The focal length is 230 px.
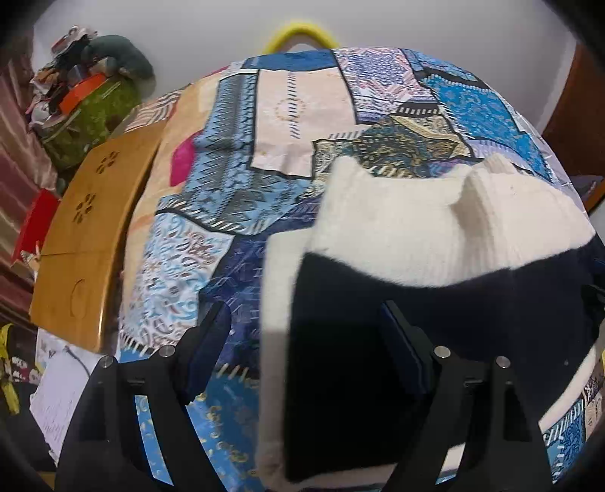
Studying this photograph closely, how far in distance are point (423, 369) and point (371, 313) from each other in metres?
0.048

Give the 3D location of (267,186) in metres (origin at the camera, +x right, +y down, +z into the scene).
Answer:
(-0.046, -0.076, 0.296)

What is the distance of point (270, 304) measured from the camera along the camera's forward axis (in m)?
0.130

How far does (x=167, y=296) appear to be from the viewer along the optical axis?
0.174 metres

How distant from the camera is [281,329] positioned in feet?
0.392

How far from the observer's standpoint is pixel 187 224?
0.223 meters

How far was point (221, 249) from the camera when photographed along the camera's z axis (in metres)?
0.216

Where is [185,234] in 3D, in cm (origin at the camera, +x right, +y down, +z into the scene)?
(-12.0, -1.0, 21.6)

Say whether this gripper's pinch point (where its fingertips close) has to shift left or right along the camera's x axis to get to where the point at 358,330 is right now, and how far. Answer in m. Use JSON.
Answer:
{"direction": "right", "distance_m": 0.028}

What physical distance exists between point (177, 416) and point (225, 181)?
0.925ft

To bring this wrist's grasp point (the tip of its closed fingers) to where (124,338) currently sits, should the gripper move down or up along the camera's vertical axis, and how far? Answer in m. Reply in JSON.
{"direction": "down", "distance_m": 0.054}

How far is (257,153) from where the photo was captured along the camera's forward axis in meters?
0.301

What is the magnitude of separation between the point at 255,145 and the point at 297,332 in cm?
26.8

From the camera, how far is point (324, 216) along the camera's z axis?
130 millimetres

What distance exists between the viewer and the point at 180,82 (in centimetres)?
97.9

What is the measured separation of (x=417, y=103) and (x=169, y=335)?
465 millimetres

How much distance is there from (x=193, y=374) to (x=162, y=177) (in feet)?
1.106

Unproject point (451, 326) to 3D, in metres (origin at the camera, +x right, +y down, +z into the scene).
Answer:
(0.078, 0.043, 0.100)

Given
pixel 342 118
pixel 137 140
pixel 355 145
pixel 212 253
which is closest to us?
pixel 212 253

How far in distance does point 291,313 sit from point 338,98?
375mm

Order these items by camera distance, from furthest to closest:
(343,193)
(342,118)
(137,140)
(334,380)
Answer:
(137,140) > (342,118) > (343,193) > (334,380)

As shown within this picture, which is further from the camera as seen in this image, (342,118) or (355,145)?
(342,118)

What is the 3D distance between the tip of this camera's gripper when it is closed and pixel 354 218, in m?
0.058

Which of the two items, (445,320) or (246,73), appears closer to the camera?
(445,320)

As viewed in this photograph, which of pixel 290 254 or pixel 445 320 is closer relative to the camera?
pixel 445 320

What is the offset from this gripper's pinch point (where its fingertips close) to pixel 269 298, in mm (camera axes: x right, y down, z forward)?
(-19, -3, 2)

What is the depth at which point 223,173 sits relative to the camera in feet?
0.945
